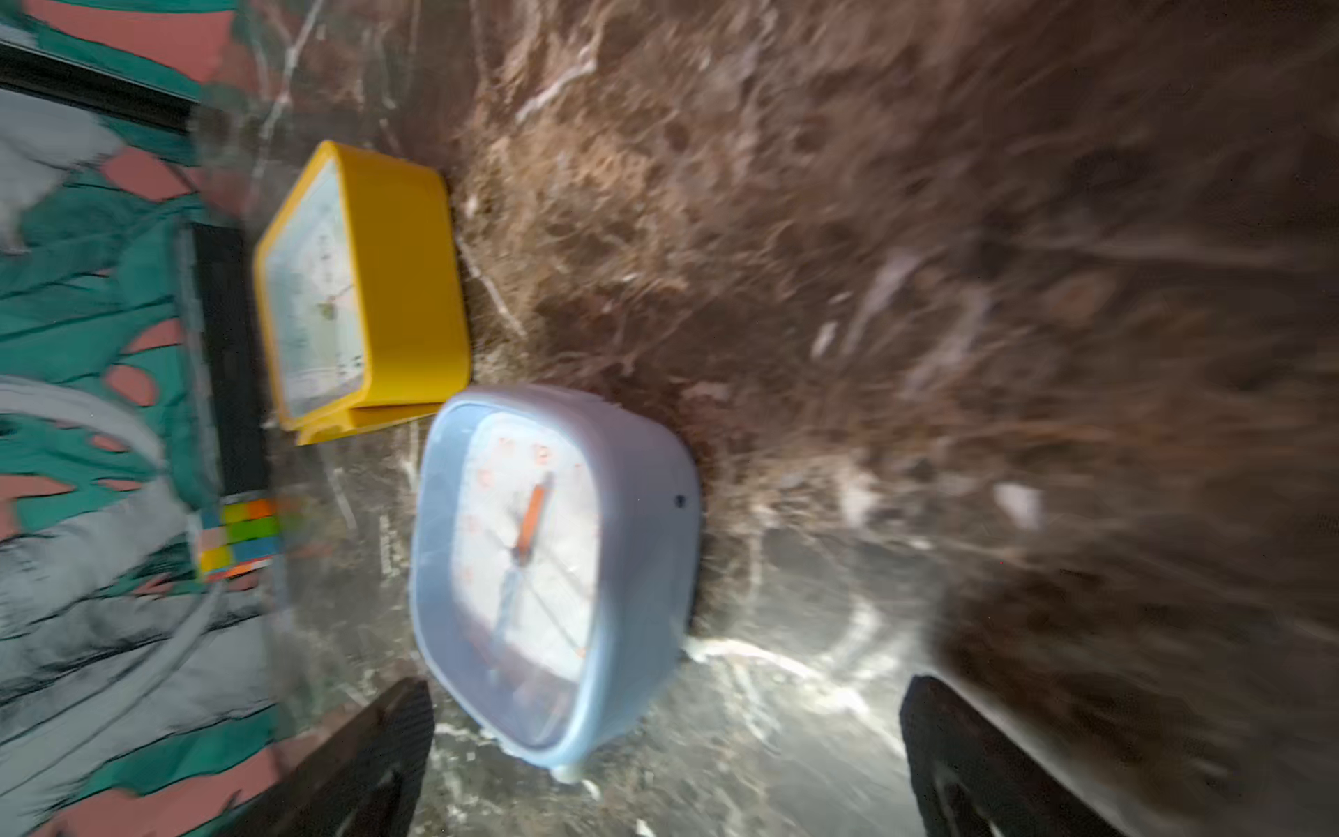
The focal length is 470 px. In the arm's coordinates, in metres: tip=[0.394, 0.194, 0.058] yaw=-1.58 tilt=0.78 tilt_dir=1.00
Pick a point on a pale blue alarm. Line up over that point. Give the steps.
Pale blue alarm: pixel (560, 501)
Going straight down, the gripper lands at: (771, 617)
Offset right in the image ≈ -0.050 m
Offset up in the image ≈ 0.028 m
Image right, in the arm's axes = (cos(yaw), sin(yaw)) = (cos(-1.58), sin(-1.58)) = (-0.009, -1.000)
Image up, in the arm's axes = (-sin(yaw), cos(yaw)) = (1.000, -0.009)
Move = offset right * image right + offset up * image up = -0.050 * (-0.009, -1.000) + 0.028 * (1.000, -0.009) = (0.028, 0.050) m
Target = tip + move = (0.394, 0.194) + (0.028, 0.050) = (0.422, 0.244) m
Distance to move = sqrt(0.028^2 + 0.050^2) = 0.057 m
Lined up before moving (within 0.02 m)? 0.057 >= 0.02, so no
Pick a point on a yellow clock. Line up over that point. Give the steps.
Yellow clock: pixel (360, 303)
Going straight down, the gripper lands at: (771, 617)
Offset right in the image ≈ -0.146 m
Offset up in the image ≈ 0.088 m
Image right, in the arm's axes = (cos(yaw), sin(yaw)) = (cos(-1.58), sin(-1.58)) = (-0.009, -1.000)
Image up, in the arm's axes = (-sin(yaw), cos(yaw)) = (1.000, -0.009)
Move = offset right * image right + offset up * image up = -0.146 * (-0.009, -1.000) + 0.088 * (1.000, -0.009) = (0.089, 0.145) m
Target = tip + move = (0.394, 0.194) + (0.089, 0.145) = (0.483, 0.339) m
Distance to move = sqrt(0.089^2 + 0.145^2) = 0.170 m
Lined up before moving (within 0.02 m)? 0.170 >= 0.02, so no
